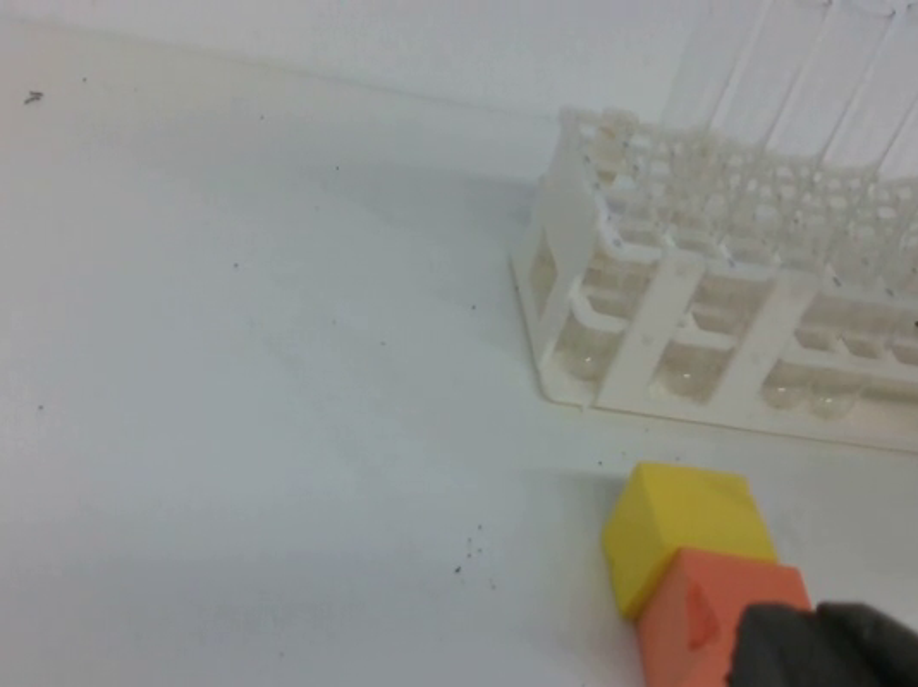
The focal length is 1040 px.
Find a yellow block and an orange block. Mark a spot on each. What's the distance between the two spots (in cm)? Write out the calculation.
Yellow block: pixel (673, 507), depth ≈ 31.7 cm
Orange block: pixel (688, 619), depth ≈ 29.0 cm
Offset across the image ≈ 2.9 cm
Depth offset = 31.7 − 29.0 = 2.7 cm
Distance = √(offset across the image² + depth offset²) = √(2.9² + 2.7²) = 4.0 cm
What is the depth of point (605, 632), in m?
0.32
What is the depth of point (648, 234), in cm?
37.8
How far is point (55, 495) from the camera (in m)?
0.32
